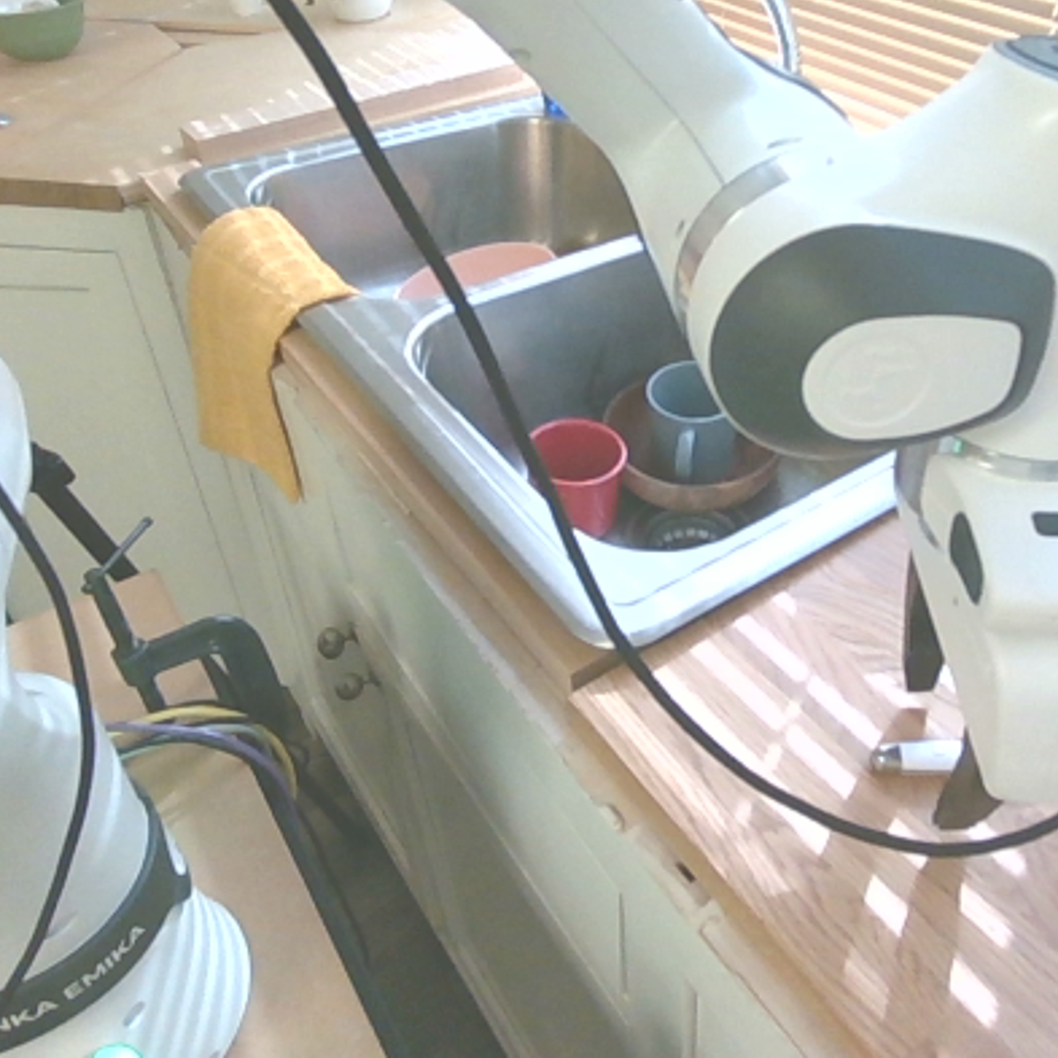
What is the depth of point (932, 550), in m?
0.475
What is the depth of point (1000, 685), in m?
0.368
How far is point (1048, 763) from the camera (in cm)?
38.0
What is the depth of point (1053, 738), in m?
0.374
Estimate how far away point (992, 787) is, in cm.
39.3
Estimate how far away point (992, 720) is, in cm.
37.8
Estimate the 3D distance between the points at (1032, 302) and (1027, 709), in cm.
14.6
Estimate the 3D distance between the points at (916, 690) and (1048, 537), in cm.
22.2
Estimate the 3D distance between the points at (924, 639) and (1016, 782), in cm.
15.9
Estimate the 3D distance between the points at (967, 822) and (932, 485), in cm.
18.3
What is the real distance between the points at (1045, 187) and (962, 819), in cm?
29.9
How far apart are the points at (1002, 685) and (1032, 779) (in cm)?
4.5
